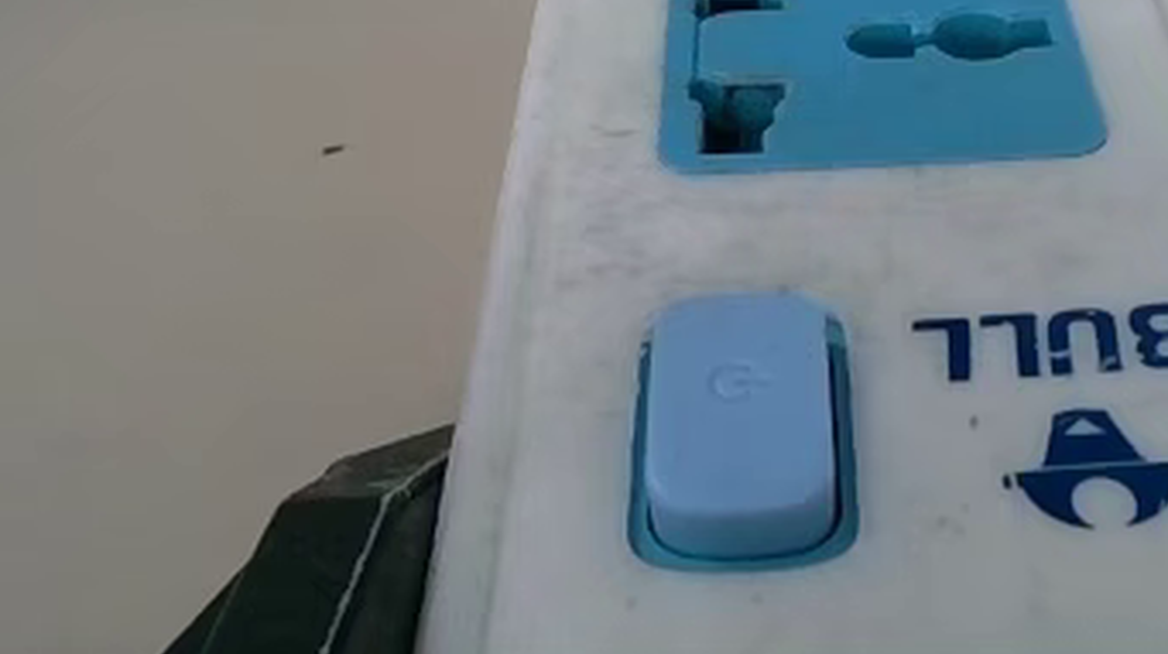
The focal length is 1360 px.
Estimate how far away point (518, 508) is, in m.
0.07
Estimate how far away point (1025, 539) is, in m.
0.07
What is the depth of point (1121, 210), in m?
0.09
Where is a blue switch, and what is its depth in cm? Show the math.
Position in the image: (741, 484)
Edge pixels: (642, 429), (837, 429)
Apparent size = 837 - 642 = 195 px
Real size ~ 1.1 cm
Depth = focal length * real size / apparent size = 1360 * 1.1 / 195 = 7.7 cm
